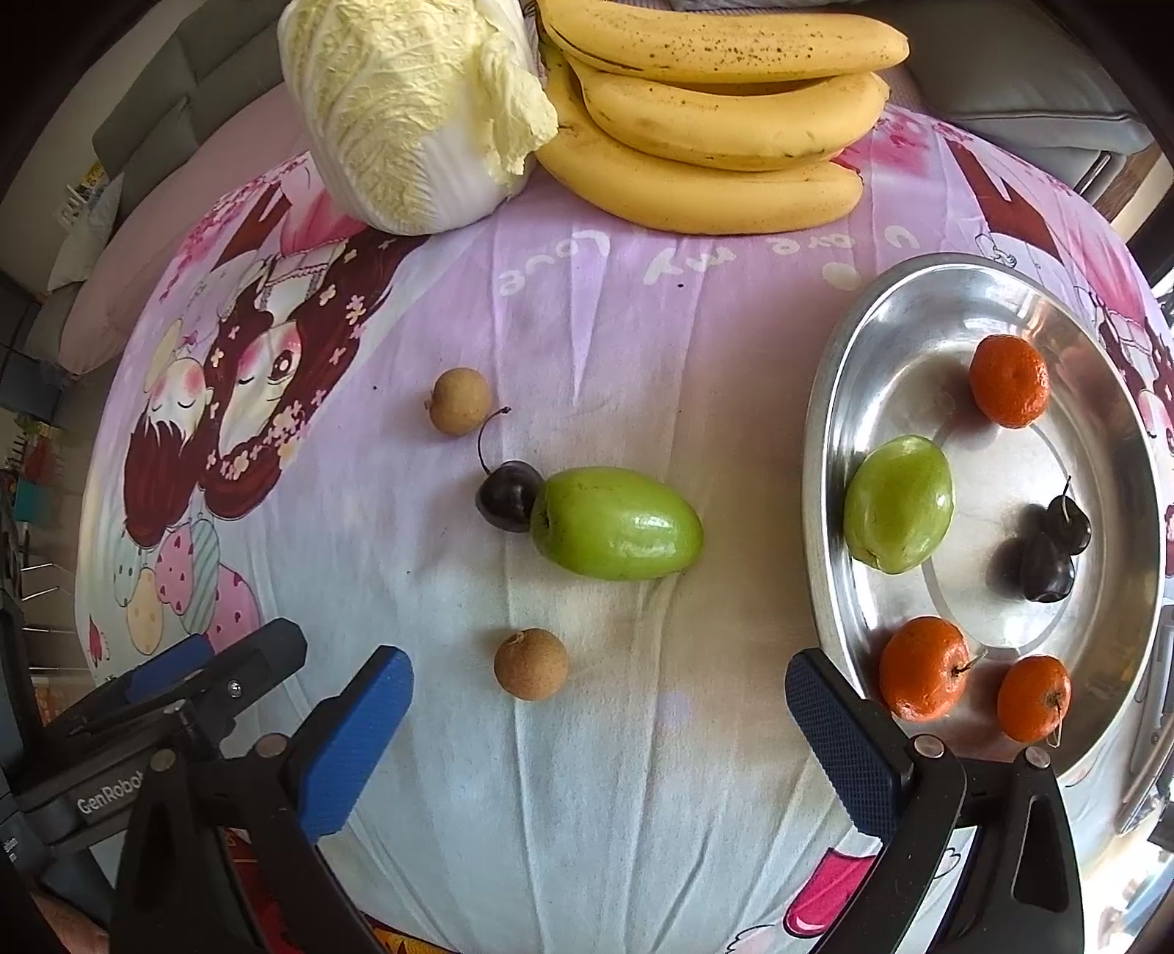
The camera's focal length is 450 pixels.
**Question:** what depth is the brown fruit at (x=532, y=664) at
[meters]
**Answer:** 0.141 meters

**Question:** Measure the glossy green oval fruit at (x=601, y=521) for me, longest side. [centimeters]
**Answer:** 5.5 centimeters

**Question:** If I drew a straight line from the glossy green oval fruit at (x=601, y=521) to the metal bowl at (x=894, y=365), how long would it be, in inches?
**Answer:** 5.4 inches

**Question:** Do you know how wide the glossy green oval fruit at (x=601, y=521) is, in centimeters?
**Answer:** 3.4 centimeters

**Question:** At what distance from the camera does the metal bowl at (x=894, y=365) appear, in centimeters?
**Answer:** 14.8 centimeters

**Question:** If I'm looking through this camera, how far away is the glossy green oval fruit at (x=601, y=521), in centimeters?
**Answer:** 13.2 centimeters

